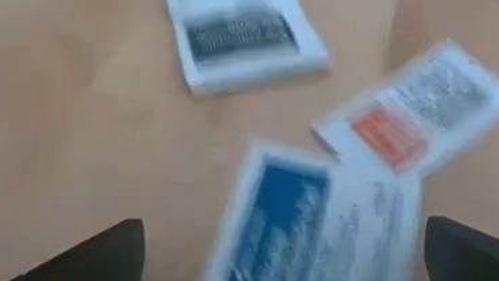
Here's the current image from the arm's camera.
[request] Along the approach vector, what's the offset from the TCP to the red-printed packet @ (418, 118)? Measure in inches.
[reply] 1.6 inches.
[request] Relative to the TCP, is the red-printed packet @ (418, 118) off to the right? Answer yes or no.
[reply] Yes.
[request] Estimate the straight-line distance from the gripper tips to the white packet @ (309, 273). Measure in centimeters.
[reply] 1.3 centimeters.
